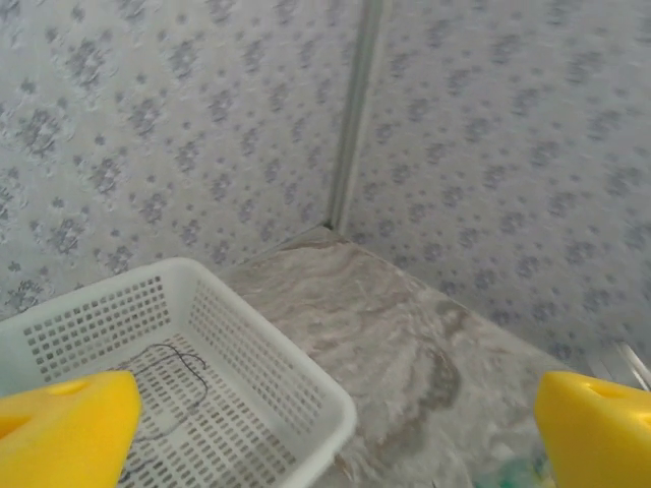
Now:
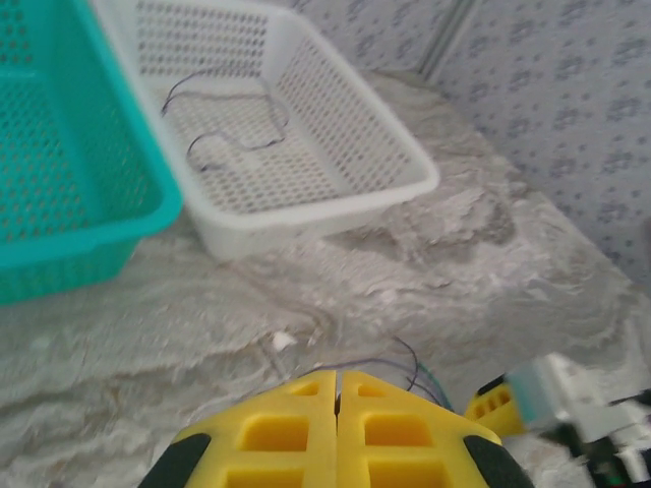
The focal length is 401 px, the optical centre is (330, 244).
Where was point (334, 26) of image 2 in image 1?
[231, 233]
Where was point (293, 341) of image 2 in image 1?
out of view
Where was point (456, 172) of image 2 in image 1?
[387, 333]
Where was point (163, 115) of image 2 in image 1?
hidden
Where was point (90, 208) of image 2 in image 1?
out of view
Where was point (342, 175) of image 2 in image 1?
[271, 408]
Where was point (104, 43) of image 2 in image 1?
out of view
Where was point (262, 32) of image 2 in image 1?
[159, 287]
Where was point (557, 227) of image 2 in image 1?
[500, 349]
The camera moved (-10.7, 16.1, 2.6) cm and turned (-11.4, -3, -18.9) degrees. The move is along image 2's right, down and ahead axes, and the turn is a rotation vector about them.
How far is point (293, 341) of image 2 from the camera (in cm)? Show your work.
In image 1: out of view, so can't triangulate
Estimated depth ~ 35.5 cm
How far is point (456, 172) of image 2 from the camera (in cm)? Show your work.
In image 1: (387, 333)
Lens distortion: small
Without the rotation = (387, 333) rotated by (11.4, 3, 18.9) degrees = (388, 270)
Shift in y = 270 - 172 = 98 px
Pixels from centre = 270 - 244 = 26 px
Depth = (focal length * move down - pixels from centre * move ahead) / shift = (401 * 16.1 - 26 * 2.6) / 98 = (6456.1 - 67.6) / 98 = 6388.5 / 98 = 65.2 cm
